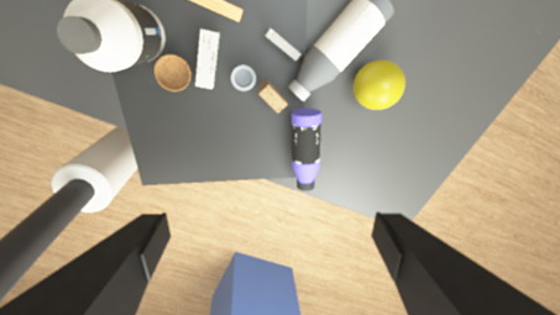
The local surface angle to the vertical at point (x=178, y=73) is 90°.
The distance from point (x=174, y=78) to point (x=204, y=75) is 1.8 in.
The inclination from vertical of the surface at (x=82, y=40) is 90°.
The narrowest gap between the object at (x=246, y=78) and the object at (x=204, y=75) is 0.9 in.
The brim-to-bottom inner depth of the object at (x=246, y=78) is 0.6 in.
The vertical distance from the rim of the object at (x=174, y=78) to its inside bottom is 0.6 in.
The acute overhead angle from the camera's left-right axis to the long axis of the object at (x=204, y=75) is 77°.
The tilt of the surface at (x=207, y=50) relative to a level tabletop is 0°.
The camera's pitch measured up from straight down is 26°.
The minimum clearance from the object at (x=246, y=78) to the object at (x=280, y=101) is 0.3 in.
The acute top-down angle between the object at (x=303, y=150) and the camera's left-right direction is 88°.
